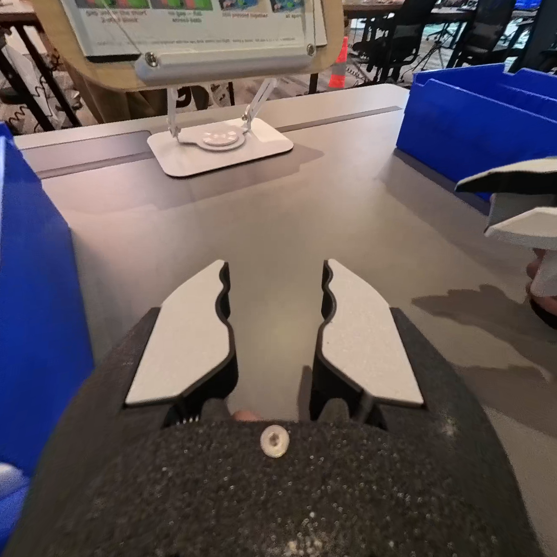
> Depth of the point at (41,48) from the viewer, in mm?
2156
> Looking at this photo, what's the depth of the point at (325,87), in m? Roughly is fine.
3.06
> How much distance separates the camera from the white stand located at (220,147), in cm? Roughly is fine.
39
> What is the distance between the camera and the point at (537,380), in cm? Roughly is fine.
18
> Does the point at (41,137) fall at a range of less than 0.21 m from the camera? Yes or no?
no
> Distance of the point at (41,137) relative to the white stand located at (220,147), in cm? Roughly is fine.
33
